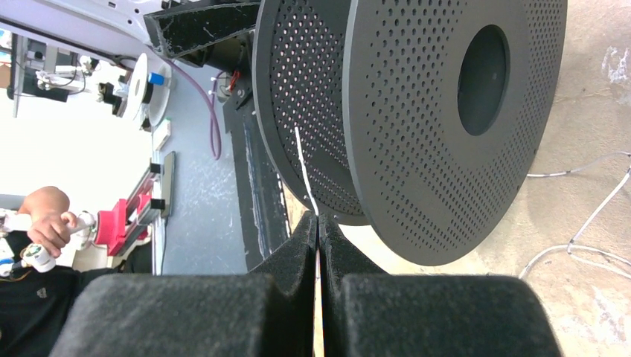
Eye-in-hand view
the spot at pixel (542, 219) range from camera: 22.4 centimetres
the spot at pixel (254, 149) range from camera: 52.5 centimetres
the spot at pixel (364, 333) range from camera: 3.1 centimetres
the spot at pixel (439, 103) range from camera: 13.8 centimetres
